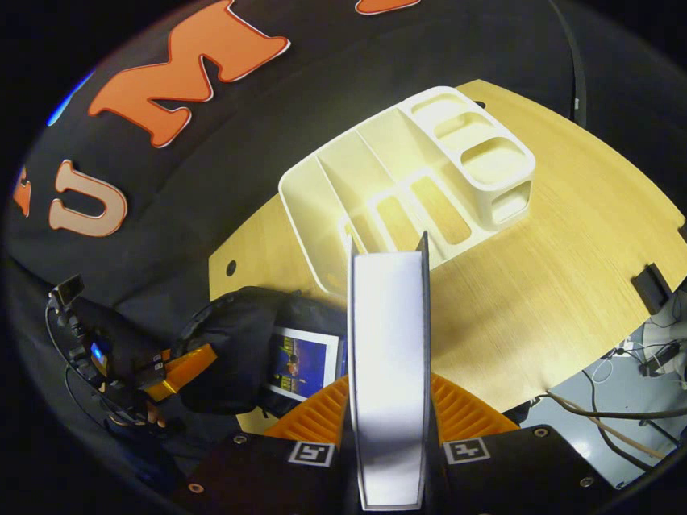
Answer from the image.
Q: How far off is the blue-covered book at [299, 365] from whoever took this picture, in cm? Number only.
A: 43.3
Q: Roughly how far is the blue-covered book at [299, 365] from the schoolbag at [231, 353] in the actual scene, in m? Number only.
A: 0.135
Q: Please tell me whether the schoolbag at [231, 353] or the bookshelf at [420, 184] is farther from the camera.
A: bookshelf
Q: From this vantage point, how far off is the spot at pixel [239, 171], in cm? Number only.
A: 58.9
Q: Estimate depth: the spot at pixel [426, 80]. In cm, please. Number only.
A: 47.8
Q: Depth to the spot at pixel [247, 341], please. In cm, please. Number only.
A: 38.1
